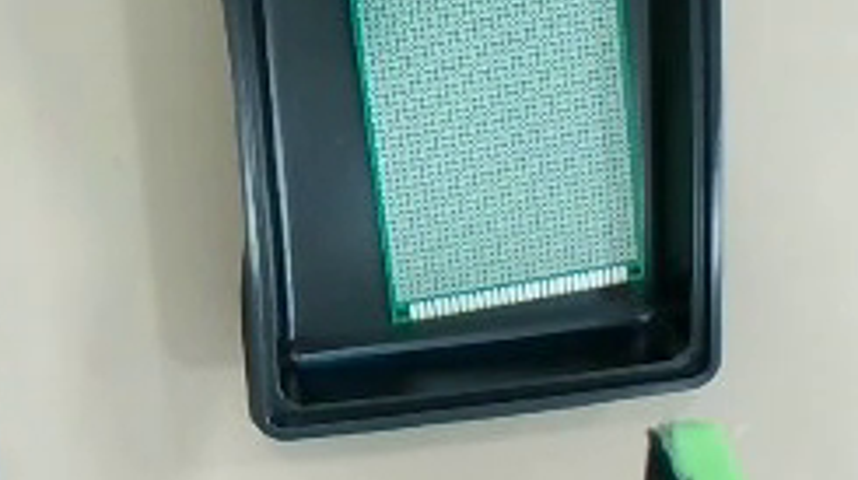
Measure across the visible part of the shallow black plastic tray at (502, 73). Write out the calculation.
Real span ~ 13.2 cm
Opposite edges: (236, 94), (714, 58)
Span in the image = sqrt((714 - 236)**2 + (94 - 58)**2) = 479 px
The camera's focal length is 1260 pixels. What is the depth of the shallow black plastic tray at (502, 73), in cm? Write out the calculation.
Depth = focal length * real span / span in the image = 1260 * 13.2 / 479 = 34.7 cm
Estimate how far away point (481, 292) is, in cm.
37.1
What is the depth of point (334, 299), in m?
0.37
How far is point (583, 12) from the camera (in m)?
0.36
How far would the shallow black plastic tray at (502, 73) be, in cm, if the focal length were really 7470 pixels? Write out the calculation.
Depth = focal length * real span / span in the image = 7470 * 13.2 / 479 = 205.9 cm
